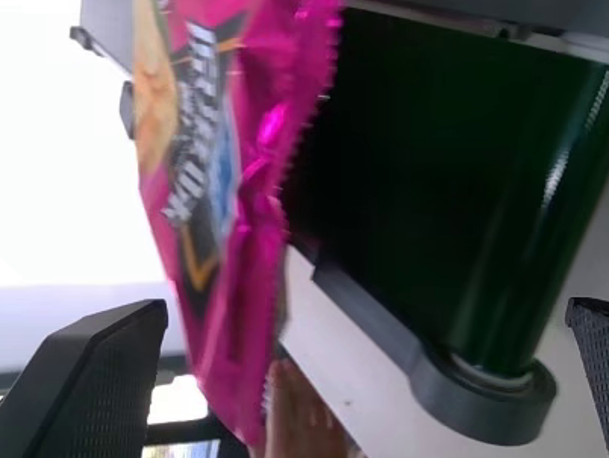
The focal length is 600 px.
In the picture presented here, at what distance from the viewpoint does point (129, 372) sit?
0.279 ft

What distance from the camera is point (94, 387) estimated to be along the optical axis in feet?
0.239

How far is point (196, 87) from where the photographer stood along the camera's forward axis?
0.180 m

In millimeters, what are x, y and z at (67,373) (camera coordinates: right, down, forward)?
(-28, 17, 69)

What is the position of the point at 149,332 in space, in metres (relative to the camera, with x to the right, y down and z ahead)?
(-0.025, 0.017, 0.096)

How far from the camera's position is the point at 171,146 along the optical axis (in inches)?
8.10

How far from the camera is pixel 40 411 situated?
0.210 feet

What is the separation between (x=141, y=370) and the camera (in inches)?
3.57

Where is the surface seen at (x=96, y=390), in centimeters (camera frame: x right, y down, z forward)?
(-2.6, 2.0, 7.3)

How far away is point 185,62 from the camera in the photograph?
192mm

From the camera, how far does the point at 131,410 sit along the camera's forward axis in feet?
0.277

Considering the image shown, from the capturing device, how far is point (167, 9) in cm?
20.7
